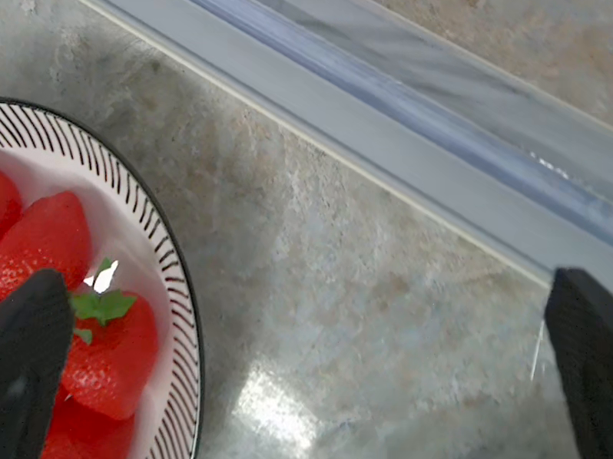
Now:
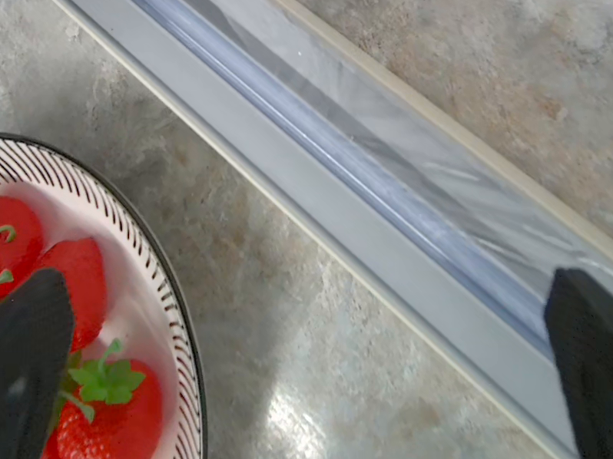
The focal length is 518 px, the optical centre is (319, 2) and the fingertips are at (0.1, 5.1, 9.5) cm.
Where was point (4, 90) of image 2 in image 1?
out of view
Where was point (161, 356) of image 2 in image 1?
[151, 285]
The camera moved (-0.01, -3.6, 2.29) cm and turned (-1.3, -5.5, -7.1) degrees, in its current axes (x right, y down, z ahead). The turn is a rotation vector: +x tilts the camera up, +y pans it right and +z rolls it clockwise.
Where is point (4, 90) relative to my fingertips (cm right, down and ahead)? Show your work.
Same point in image 1: out of view, so can't triangulate
Depth by eye ≈ 26.9 cm
Right of the camera ≈ -16.3 cm
Down from the camera ≈ 4.2 cm
Offset = (right, down, depth) - fingertips = (-16.3, 4.2, 26.9) - (0.1, 5.1, 9.5) = (-16.4, -0.9, 17.4) cm
Is that point where the fingertips would close? no
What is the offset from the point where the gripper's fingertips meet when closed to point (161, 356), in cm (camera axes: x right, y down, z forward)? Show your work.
Same point in image 1: (151, 285)
Lens distortion: small
Corrected for the turn = (151, 285) rotated by (1.3, 5.5, 7.1) degrees = (175, 243)
Shift in y = 243 - 356 = -113 px
Pixels from centre = 243 - 2 = 241 px
Depth = (focal length * move down - pixels from centre * move ahead) / shift = (518 * (-3.6) - 241 * 2.29) / (-113) = (-1864.8 - 551.89) / (-113) = -2416.69 / (-113) = 21.4 cm
Right of the camera ≈ -6.5 cm
Down from the camera ≈ 13.7 cm
Offset = (right, down, depth) - fingertips = (-6.5, 13.7, 21.4) - (0.1, 5.1, 9.5) = (-6.6, 8.6, 11.9) cm
Is that point where the fingertips would close? no
